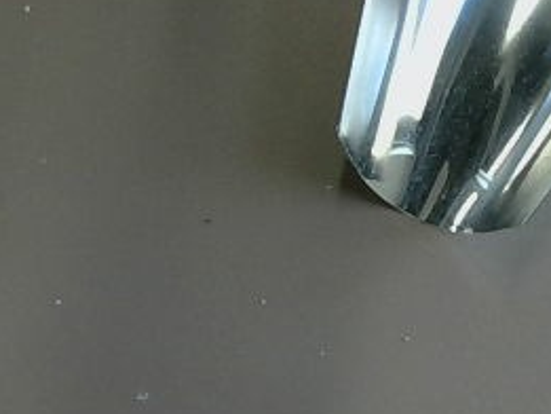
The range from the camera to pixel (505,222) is 12.0 inches.
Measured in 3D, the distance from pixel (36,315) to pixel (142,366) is 1.6 inches.
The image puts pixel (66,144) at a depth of 13.9 inches.
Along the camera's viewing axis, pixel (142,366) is 13.5 inches out.
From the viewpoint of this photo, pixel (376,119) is 12.3 inches away.
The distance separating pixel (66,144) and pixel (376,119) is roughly 4.4 inches.
